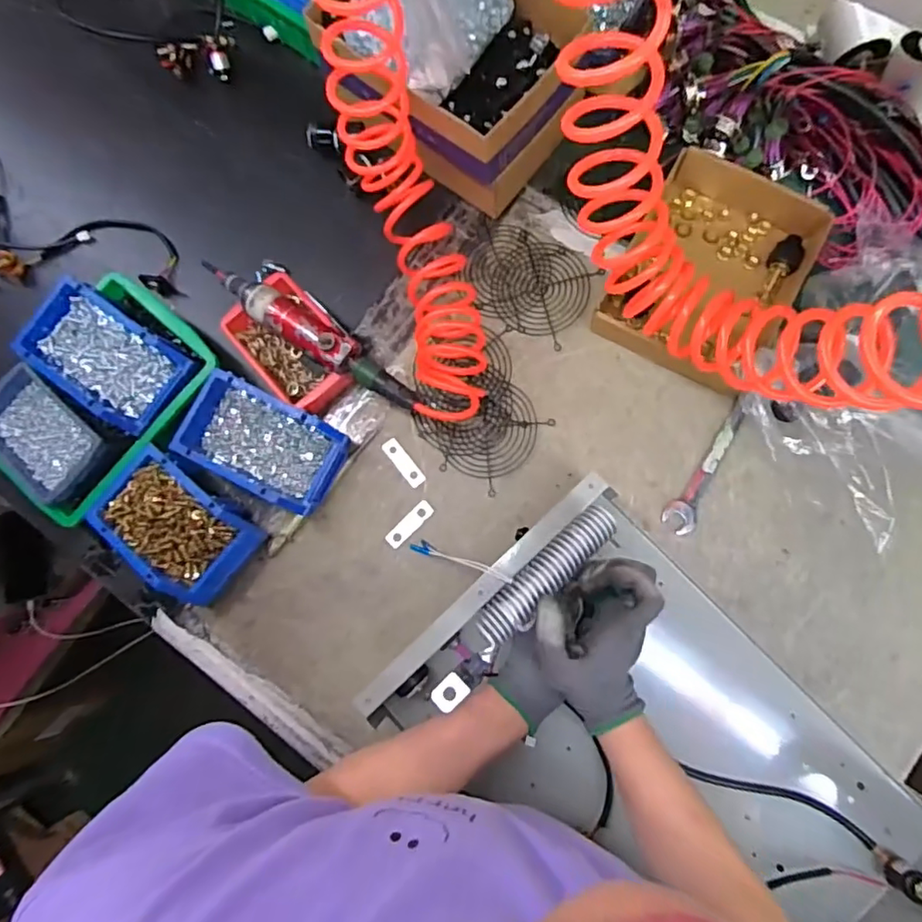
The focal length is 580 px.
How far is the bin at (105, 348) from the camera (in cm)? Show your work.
Edges: (42, 303), (170, 401)
True size ≈ 17.5 cm
Apparent size = √((170 − 42)² + (401 − 303)²) = 161 px
Distance from the camera = focal length × true size ÷ apparent size = 580 × 17.5 ÷ 161 = 63.0 cm
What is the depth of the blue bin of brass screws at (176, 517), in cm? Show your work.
Edges: (117, 482), (231, 580)
True size ≈ 16.5 cm
Apparent size = √((231 − 117)² + (580 − 482)²) = 150 px
Distance from the camera = focal length × true size ÷ apparent size = 580 × 16.5 ÷ 150 = 63.8 cm
